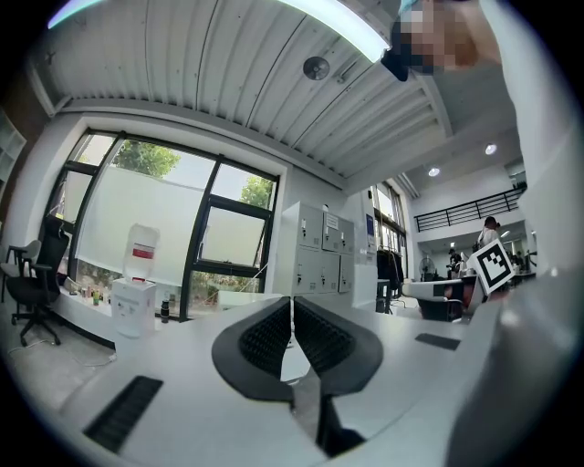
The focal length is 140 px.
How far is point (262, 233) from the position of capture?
204.1 cm

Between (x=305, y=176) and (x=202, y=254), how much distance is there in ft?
6.335

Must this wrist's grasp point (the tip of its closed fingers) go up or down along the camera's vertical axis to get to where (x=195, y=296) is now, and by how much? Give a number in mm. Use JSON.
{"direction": "down", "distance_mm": 756}

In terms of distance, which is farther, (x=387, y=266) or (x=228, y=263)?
(x=387, y=266)

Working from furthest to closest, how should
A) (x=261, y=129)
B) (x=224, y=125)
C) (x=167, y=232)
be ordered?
(x=261, y=129) → (x=224, y=125) → (x=167, y=232)

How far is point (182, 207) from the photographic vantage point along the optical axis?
57.61 inches

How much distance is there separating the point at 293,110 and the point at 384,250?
3204 millimetres

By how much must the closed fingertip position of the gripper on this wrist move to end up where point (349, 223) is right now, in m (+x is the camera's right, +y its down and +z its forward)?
(0.762, -0.146, 1.632)

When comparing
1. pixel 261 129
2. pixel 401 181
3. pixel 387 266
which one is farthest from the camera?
pixel 401 181

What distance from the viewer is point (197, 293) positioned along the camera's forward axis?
1.413 m

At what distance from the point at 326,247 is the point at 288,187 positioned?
3.359ft

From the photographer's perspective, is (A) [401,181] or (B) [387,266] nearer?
(B) [387,266]

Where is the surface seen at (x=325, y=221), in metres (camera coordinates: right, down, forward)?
(0.385, -0.109, 1.511)

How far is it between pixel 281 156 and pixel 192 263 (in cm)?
186.0

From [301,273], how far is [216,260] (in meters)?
1.228

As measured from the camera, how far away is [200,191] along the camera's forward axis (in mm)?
1615

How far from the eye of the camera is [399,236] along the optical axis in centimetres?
467.5

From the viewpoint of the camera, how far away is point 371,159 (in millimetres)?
1993

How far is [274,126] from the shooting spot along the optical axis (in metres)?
1.636

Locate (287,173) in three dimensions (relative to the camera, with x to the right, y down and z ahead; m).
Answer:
(-0.044, -0.858, 1.975)

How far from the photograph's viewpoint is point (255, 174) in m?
2.083

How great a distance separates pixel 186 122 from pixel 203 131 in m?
0.269

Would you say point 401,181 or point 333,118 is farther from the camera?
point 401,181

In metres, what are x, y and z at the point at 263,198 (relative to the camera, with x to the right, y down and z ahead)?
(-0.428, -0.507, 2.086)

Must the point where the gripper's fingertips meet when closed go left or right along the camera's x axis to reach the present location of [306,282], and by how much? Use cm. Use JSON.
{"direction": "right", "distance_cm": 13.6}

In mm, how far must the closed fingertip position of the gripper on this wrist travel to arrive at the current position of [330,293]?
1468

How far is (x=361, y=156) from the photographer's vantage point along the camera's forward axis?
6.507ft
